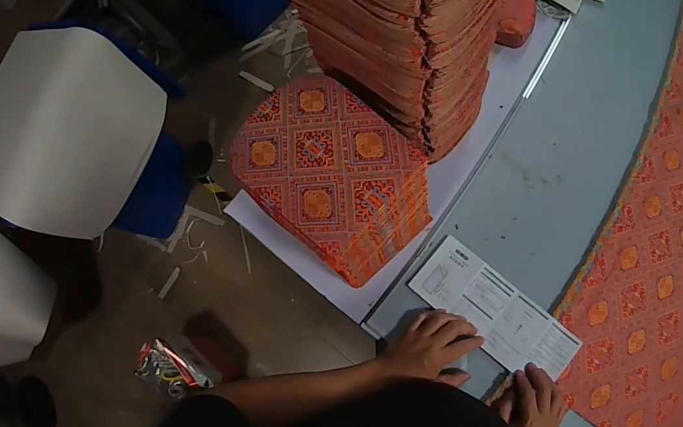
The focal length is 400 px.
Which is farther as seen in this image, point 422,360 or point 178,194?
point 178,194

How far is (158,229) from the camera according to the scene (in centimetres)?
173.7

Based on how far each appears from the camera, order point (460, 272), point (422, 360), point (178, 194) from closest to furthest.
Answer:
point (422, 360) → point (460, 272) → point (178, 194)

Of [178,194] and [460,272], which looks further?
[178,194]

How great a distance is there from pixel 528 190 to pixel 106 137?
1.120m

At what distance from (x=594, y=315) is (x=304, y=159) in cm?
48.8

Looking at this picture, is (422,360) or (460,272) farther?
(460,272)

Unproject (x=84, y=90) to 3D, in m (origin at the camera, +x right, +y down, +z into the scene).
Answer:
(-0.770, -0.361, 0.986)

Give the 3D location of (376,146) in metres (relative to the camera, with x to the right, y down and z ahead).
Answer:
(0.042, -0.078, 0.468)

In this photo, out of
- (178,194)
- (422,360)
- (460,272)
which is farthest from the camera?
(178,194)

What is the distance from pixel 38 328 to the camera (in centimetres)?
137.3

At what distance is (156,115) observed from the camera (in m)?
1.199

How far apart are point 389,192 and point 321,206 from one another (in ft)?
0.260

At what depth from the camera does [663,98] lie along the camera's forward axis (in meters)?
0.545

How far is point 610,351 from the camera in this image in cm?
48.6

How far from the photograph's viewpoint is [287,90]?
512mm

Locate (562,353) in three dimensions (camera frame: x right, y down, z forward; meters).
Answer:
(0.330, 0.211, 0.505)

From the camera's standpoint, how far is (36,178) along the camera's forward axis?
0.923 metres

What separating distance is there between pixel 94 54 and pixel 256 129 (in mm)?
888

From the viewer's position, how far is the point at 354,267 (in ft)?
1.658

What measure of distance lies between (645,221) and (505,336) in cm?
30.4

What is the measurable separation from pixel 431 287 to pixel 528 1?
553mm

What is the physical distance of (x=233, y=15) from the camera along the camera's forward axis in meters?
1.797
